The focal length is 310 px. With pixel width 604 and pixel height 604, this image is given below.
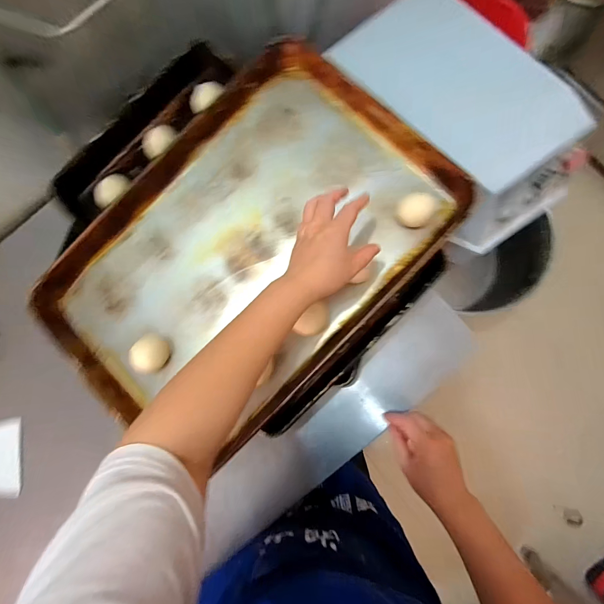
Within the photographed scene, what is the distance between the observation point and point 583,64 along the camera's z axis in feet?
3.80

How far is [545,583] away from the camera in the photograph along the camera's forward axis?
1.07m

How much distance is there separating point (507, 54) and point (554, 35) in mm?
871

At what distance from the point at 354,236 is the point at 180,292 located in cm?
29.5

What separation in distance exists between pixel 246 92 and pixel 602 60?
4.626 feet

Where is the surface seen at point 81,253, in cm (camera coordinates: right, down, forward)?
(-35.5, -7.9, 50.4)

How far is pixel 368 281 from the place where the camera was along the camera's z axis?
1.572 ft

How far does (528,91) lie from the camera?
22.24 inches

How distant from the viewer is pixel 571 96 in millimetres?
519

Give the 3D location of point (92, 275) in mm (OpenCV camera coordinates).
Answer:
(-347, -44, 518)

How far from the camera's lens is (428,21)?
627mm

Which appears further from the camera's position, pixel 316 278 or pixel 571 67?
pixel 571 67

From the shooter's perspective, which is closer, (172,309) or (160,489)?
(160,489)

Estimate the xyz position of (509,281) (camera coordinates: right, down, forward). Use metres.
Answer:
(0.675, -0.066, 1.007)

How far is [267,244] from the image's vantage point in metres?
0.50

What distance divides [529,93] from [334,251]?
0.53 meters

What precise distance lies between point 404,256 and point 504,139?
0.39m

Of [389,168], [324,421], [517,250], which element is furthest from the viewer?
[517,250]

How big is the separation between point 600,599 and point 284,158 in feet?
5.63

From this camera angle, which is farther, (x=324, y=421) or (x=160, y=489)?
(x=324, y=421)

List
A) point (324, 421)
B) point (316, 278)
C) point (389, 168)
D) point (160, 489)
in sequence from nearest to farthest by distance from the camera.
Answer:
point (160, 489) → point (316, 278) → point (389, 168) → point (324, 421)

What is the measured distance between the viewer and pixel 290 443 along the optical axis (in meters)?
0.56

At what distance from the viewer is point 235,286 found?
50.7 centimetres
